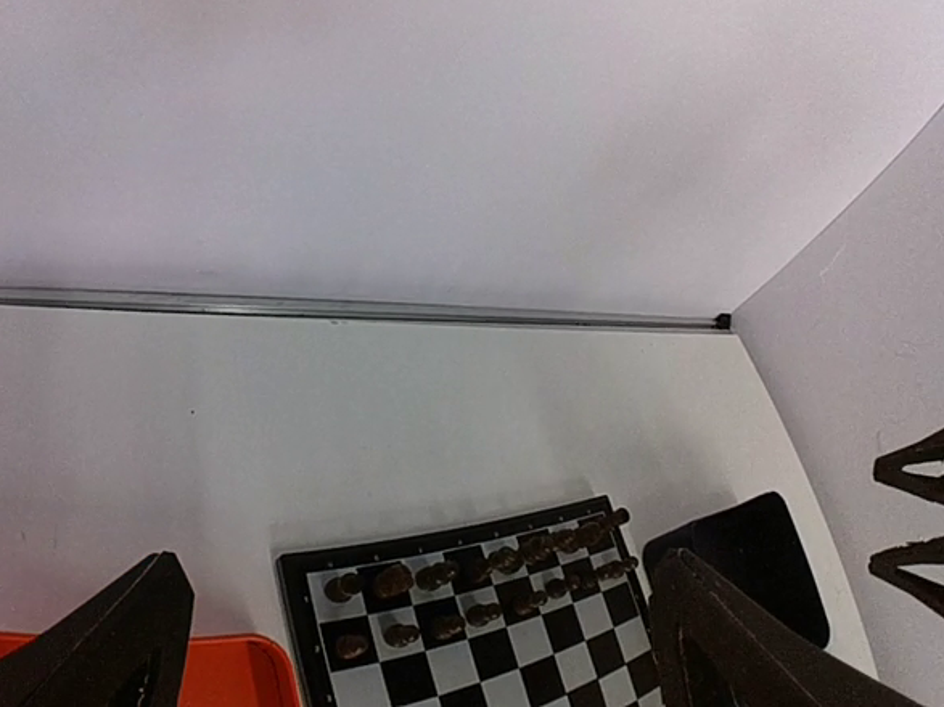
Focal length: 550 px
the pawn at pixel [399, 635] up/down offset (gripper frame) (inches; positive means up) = -8.4
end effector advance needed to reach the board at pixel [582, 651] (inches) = 5.4
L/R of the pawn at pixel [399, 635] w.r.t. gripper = left
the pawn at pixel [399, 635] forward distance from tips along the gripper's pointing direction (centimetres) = 11.9
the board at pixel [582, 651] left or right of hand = right
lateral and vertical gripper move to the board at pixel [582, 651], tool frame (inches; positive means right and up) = [4.8, -11.2]
